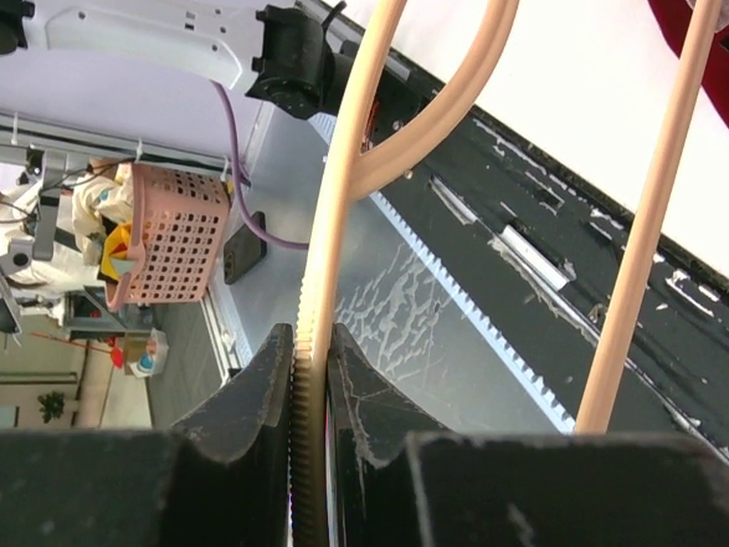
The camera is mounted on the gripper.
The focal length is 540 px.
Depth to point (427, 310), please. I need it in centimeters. 48.4 cm
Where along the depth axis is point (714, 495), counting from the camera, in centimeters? 3.5 cm
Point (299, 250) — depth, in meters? 0.709 m
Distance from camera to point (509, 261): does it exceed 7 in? Yes
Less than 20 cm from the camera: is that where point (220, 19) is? No
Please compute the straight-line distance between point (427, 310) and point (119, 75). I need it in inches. 23.0 in
